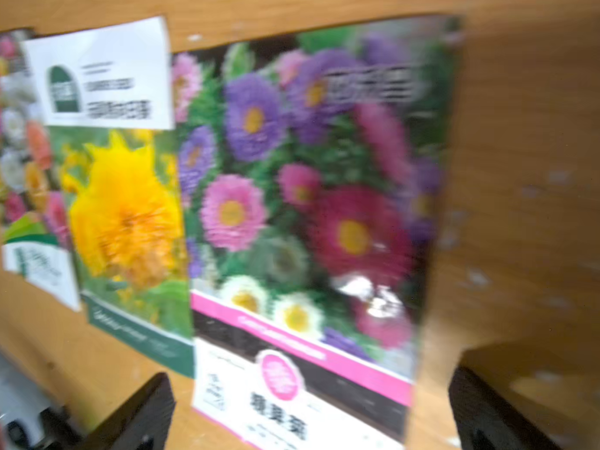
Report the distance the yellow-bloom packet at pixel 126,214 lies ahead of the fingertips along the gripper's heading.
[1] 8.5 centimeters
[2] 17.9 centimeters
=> 1
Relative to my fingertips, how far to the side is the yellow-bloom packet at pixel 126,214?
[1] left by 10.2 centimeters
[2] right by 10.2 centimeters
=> 1
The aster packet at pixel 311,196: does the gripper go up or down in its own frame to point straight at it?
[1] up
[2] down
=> 1
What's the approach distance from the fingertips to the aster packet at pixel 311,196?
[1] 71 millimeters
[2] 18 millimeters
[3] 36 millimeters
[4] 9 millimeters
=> 3
